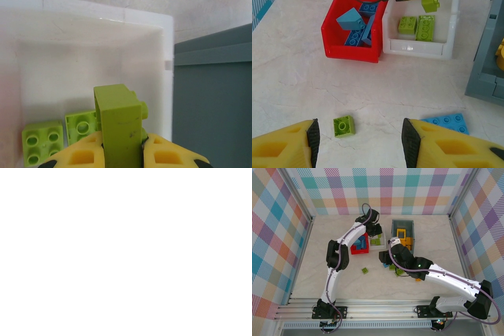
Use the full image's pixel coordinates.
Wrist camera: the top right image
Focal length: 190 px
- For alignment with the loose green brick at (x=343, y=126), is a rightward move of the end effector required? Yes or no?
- no
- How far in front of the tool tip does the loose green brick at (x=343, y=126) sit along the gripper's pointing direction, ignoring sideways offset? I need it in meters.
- Around 0.181 meters to go.
